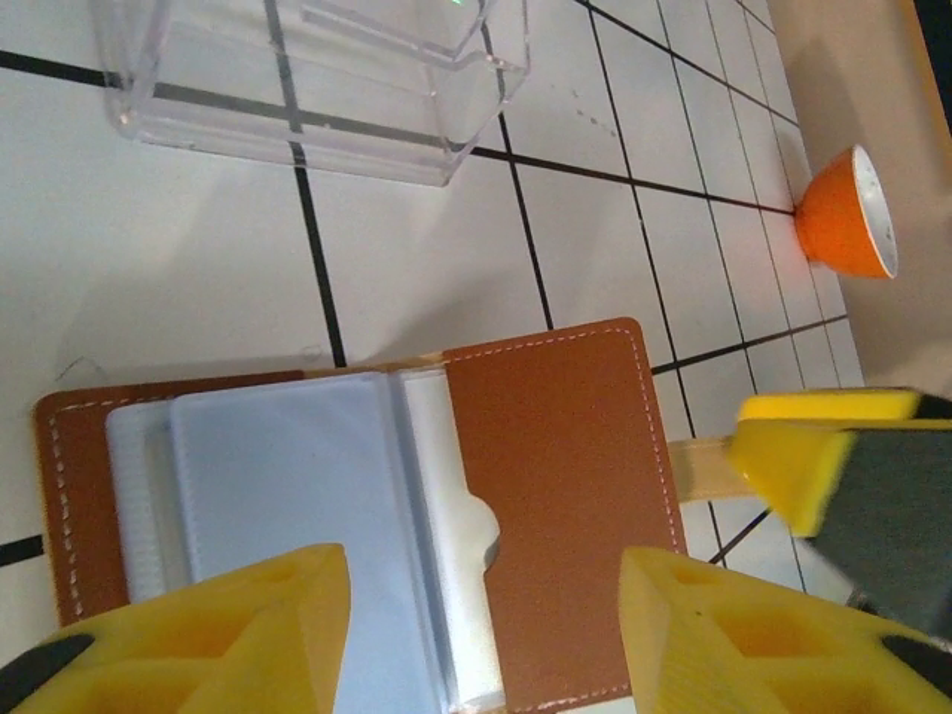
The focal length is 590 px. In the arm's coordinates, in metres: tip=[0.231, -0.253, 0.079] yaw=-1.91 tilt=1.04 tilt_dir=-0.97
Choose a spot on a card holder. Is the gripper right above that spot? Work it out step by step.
Card holder: pixel (558, 491)
Where the gripper would land: (273, 563)
Gap right in the picture ≈ 0.065 m
Gap up in the picture ≈ 0.019 m
Picture right, in the arm's axes = (cos(yaw), sin(yaw)) = (cos(-1.91), sin(-1.91)) = (-0.333, -0.943)
Picture up, in the arm's axes = (-sin(yaw), cos(yaw)) = (0.943, -0.333)
Move = gap right × picture right + gap up × picture up = 0.065 × (-0.333, -0.943) + 0.019 × (0.943, -0.333) = (-0.004, -0.068) m
Goal = tip + move = (0.231, -0.253) + (-0.004, -0.068) = (0.227, -0.321) m
Length of the move = √((-0.004)² + (-0.068)²) = 0.068 m
Lined up (within 0.02 m)? 0.068 ≥ 0.02, so no
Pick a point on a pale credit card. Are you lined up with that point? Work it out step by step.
Pale credit card: pixel (448, 594)
Where the gripper would land: (273, 563)
Gap right in the picture ≈ 0.043 m
Gap up in the picture ≈ -0.008 m
Picture right, in the arm's axes = (cos(yaw), sin(yaw)) = (cos(-1.91), sin(-1.91)) = (-0.333, -0.943)
Picture up, in the arm's axes = (-sin(yaw), cos(yaw)) = (0.943, -0.333)
Move = gap right × picture right + gap up × picture up = 0.043 × (-0.333, -0.943) + (-0.008) × (0.943, -0.333) = (-0.022, -0.038) m
Goal = tip + move = (0.231, -0.253) + (-0.022, -0.038) = (0.209, -0.291) m
Length of the move = √((-0.022)² + (-0.038)²) = 0.044 m
Lined up (within 0.02 m)? 0.044 ≥ 0.02, so no
